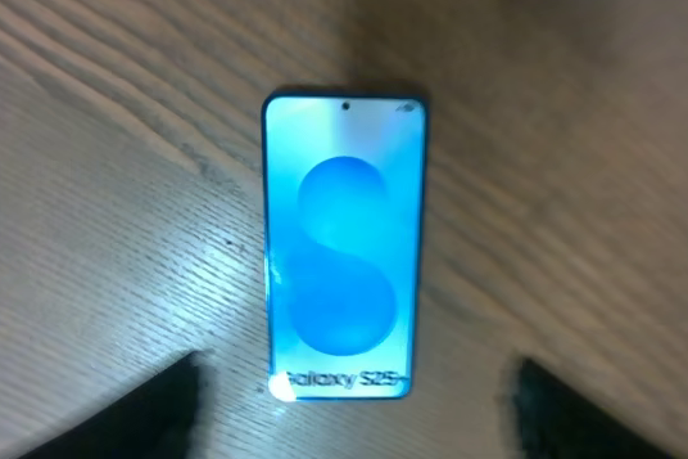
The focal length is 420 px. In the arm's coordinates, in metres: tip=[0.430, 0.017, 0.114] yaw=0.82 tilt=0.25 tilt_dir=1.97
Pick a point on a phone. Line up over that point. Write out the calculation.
Phone: pixel (345, 142)
Spot straight below the gripper: (335, 244)
Gap right in the picture ≈ 0.005 m
Gap up in the picture ≈ 0.049 m
Picture right, in the arm's axes = (cos(yaw), sin(yaw)) = (cos(0.82), sin(0.82)) = (0.682, 0.731)
Picture up, in the arm's axes = (-sin(yaw), cos(yaw)) = (-0.731, 0.682)
Move = gap right * picture right + gap up * picture up = 0.005 * (0.682, 0.731) + 0.049 * (-0.731, 0.682) = (-0.032, 0.037) m
New position = tip + move = (0.430, 0.017) + (-0.032, 0.037) = (0.398, 0.054) m
Distance to move = sqrt((-0.032)^2 + 0.037^2) = 0.049 m
Lined up already (within 0.02 m)? 0.049 >= 0.02, so no
